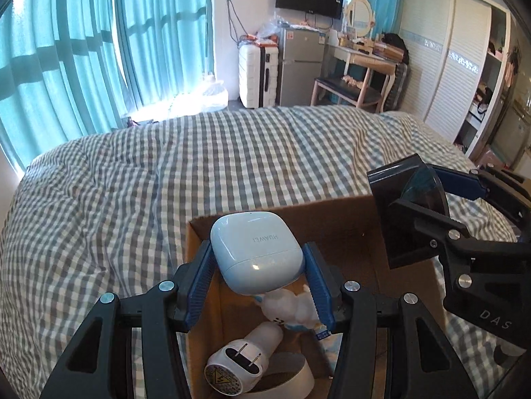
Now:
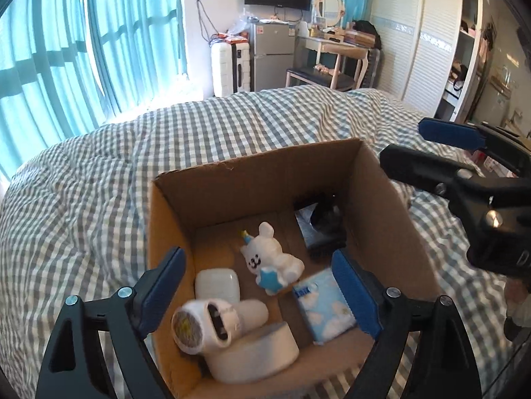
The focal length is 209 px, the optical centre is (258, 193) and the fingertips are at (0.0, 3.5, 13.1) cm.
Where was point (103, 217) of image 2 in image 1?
[124, 234]
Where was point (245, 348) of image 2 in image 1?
[270, 389]
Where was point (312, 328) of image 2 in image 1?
[329, 364]
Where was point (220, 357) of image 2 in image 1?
[247, 395]
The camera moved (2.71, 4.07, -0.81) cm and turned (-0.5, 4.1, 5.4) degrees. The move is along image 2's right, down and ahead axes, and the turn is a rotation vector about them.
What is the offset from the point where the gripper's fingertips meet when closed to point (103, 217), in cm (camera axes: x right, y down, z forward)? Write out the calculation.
In image 1: (124, 234)
Lens distortion: too large to triangulate
Depth by eye ≈ 24.7 cm
Right of the camera ≈ -23.1 cm
Down from the camera ≈ 3.5 cm
From the fingertips = (right, down, depth) - fingertips = (-23.1, 3.5, 24.7) - (0.0, 3.5, 13.1) = (-23.1, 0.0, 11.6) cm
Between the fingers? no
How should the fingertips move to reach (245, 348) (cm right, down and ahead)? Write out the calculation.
In image 1: (270, 389)
Lens distortion: too large to triangulate
Depth by eye ≈ 12.3 cm
Right of the camera ≈ -0.9 cm
Down from the camera ≈ 11.4 cm
From the fingertips = (right, down, depth) - fingertips = (-0.9, 11.4, 12.3) - (0.0, 3.5, 13.1) = (-0.9, 7.9, -0.8) cm
Between the fingers? no
